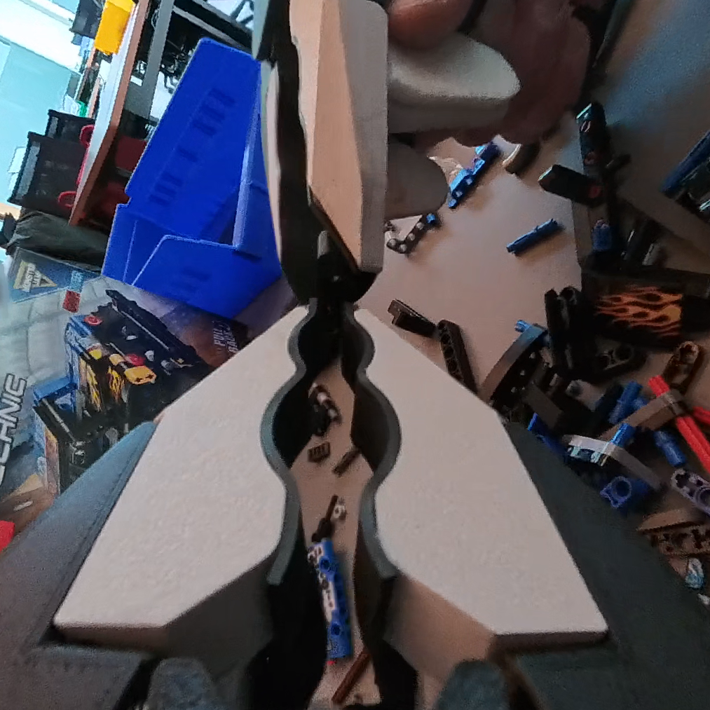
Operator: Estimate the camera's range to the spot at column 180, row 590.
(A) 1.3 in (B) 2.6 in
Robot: (B)
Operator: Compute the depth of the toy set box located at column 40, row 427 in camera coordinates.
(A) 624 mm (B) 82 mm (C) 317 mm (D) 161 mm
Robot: (C)
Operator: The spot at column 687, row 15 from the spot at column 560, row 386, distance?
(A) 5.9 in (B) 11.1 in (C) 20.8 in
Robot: (A)
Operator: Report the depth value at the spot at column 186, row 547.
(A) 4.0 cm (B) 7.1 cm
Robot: (B)
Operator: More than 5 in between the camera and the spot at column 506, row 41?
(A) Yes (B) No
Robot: (A)
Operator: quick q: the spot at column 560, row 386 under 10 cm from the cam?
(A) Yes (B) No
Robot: (B)
